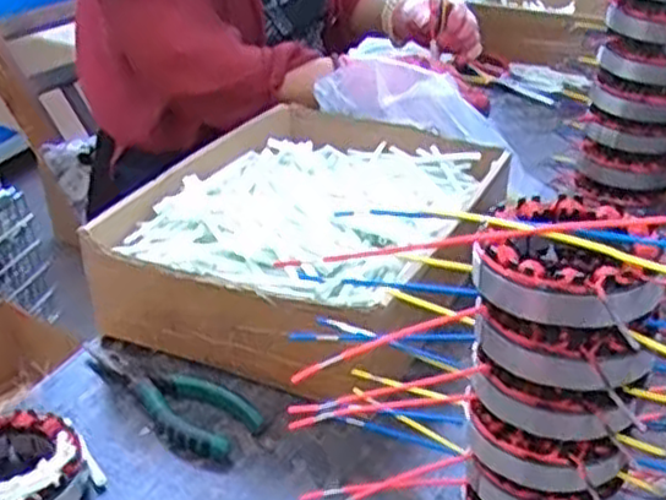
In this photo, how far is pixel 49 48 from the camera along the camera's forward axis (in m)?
1.215

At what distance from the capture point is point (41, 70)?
3.966 ft

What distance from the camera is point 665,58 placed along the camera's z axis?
0.681m

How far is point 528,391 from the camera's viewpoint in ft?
1.302

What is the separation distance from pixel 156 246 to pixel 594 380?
365 millimetres

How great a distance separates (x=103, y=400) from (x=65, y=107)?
29.58 inches

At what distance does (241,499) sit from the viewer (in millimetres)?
505

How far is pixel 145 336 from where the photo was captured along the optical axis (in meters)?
0.627

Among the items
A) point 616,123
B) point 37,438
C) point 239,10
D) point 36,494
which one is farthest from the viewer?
point 239,10

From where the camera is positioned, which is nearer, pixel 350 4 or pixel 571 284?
pixel 571 284

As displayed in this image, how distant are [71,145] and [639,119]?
763 mm

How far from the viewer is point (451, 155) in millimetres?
775

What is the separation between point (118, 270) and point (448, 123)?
13.25 inches

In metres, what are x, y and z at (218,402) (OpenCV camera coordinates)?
(-0.078, 0.104, 0.575)

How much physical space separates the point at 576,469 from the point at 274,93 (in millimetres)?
610

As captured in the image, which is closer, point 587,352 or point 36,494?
point 587,352

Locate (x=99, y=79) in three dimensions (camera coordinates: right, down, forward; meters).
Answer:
(-0.303, -0.222, 1.101)

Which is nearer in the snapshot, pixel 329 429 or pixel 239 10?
pixel 329 429

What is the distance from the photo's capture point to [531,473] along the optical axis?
410 millimetres

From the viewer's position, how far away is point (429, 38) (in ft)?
3.277

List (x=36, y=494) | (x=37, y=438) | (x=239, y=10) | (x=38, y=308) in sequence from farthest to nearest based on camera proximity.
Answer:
(x=38, y=308)
(x=239, y=10)
(x=37, y=438)
(x=36, y=494)

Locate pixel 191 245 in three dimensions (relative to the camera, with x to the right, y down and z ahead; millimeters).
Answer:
(-102, -3, 610)

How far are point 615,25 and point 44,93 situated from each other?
0.824 meters
